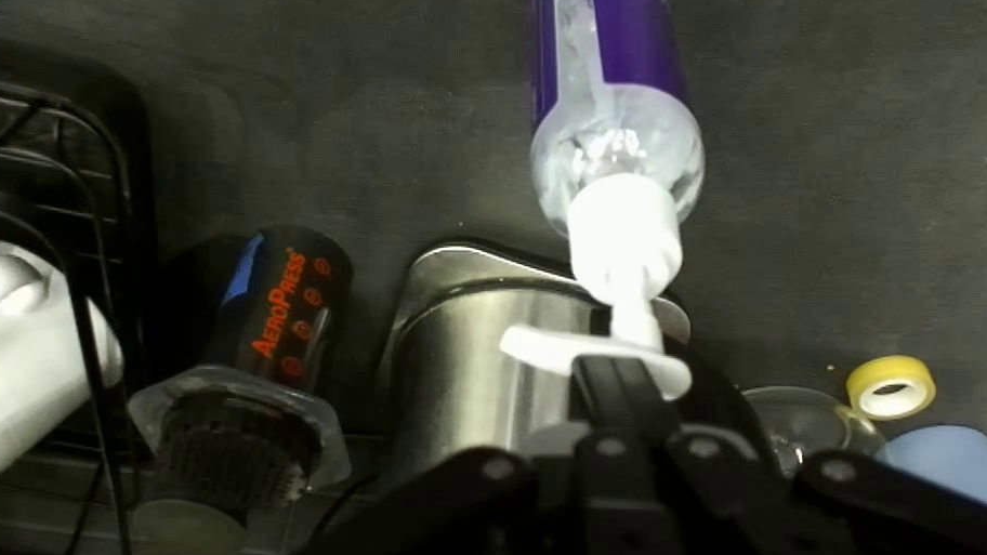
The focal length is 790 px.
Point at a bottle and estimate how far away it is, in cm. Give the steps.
Pixel: (616, 140)
Opposite edges: (531, 158), (703, 170)
Span in pixels = sqrt((703 - 531)^2 + (170 - 158)^2) = 172 px
Real span ≈ 4.4 cm
Depth = focal length * real span / span in pixels = 790 * 4.4 / 172 = 20.2 cm
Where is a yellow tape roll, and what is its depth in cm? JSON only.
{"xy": [890, 386], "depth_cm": 47.9}
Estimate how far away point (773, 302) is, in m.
0.44
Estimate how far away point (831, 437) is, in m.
0.48
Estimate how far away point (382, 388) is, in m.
0.51
